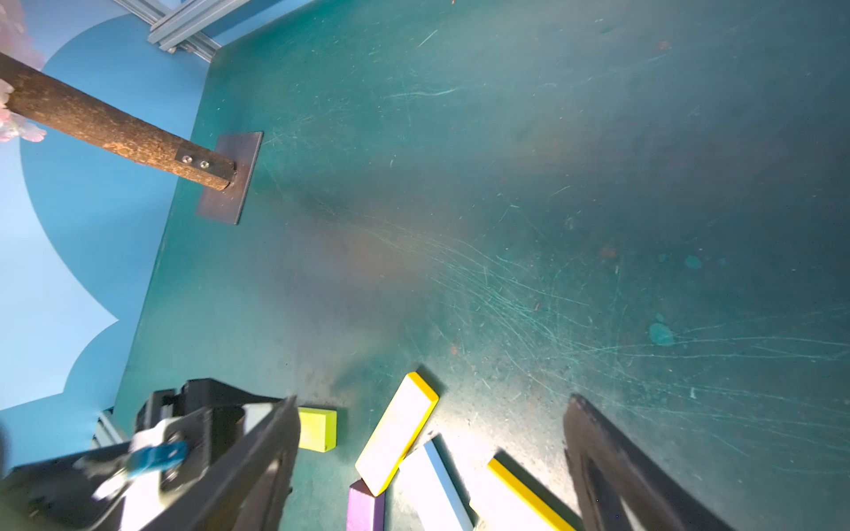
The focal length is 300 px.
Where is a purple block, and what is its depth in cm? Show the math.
Position in the image: (364, 505)
Edge pixels: (348, 504), (383, 506)
Apparent span = sqrt((383 - 348)^2 + (506 - 504)^2) = 35 px
Physical span ≈ 3.1 cm
Distance from the camera = focal length * physical span / apparent span = 300 * 3.1 / 35 = 26.6 cm
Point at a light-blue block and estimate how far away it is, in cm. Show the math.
Position in the image: (429, 487)
Edge pixels: (412, 504), (453, 484)
Apparent span = sqrt((453 - 412)^2 + (504 - 484)^2) = 46 px
Physical span ≈ 3.6 cm
Distance from the camera = focal length * physical span / apparent span = 300 * 3.6 / 46 = 23.5 cm
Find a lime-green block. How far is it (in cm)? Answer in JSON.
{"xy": [317, 419], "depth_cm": 28.8}
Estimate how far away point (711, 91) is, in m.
0.196
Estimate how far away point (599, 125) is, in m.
0.227
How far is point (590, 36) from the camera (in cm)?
24.3
